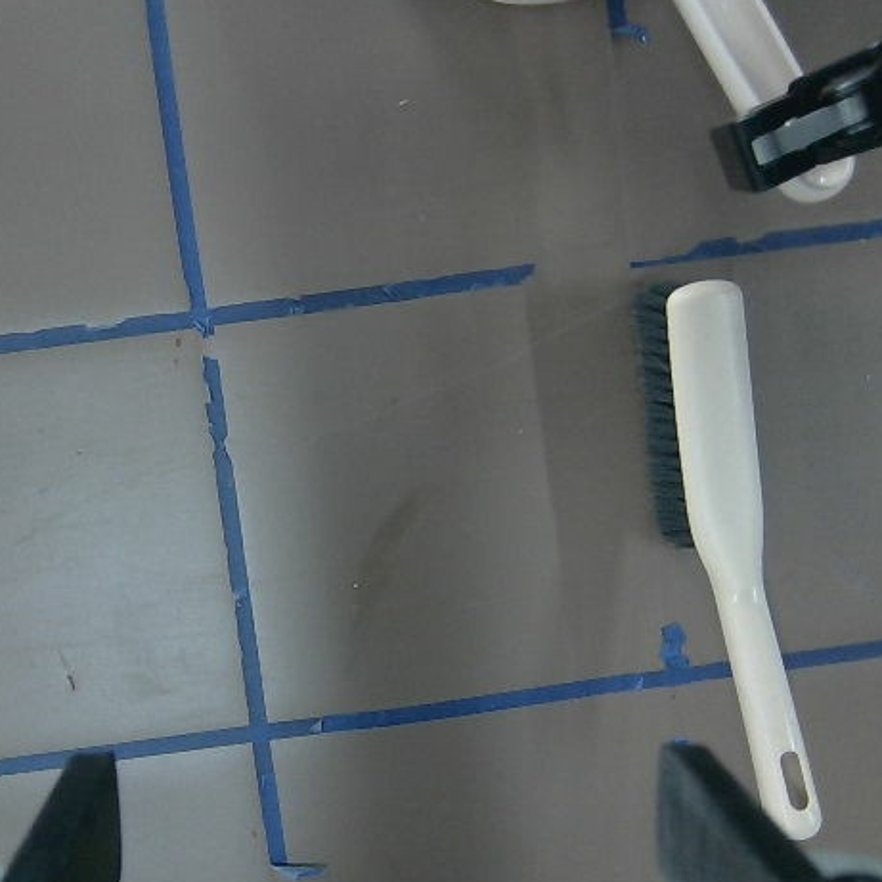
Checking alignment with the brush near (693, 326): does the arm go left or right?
From what I can see, right.
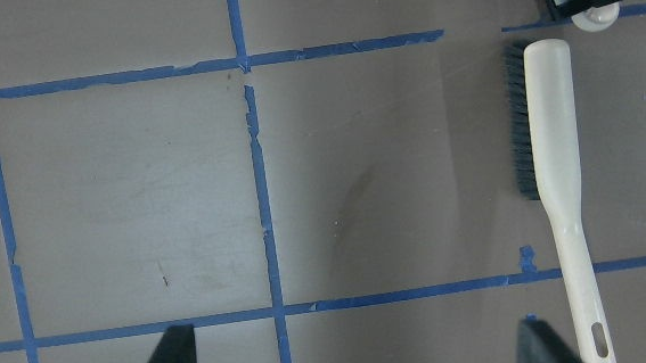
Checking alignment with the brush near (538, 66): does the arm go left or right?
From what I can see, right.
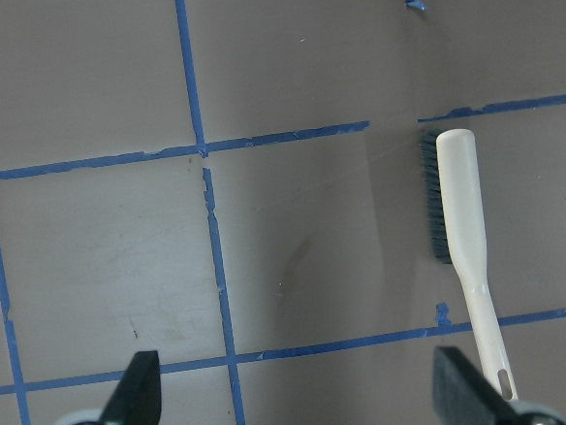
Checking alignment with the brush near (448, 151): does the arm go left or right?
From what I can see, right.
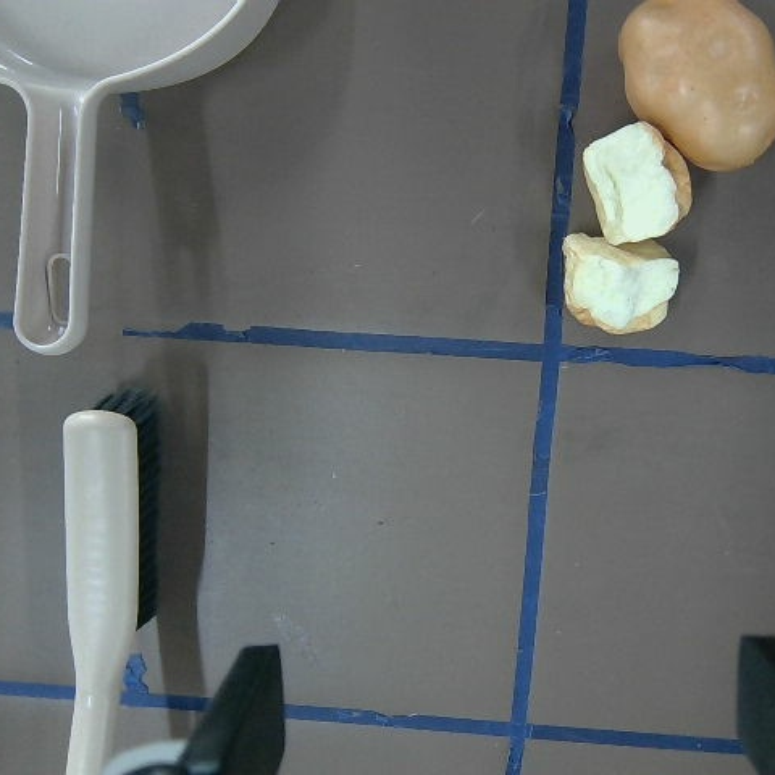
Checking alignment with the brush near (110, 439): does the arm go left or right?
From what I can see, left.
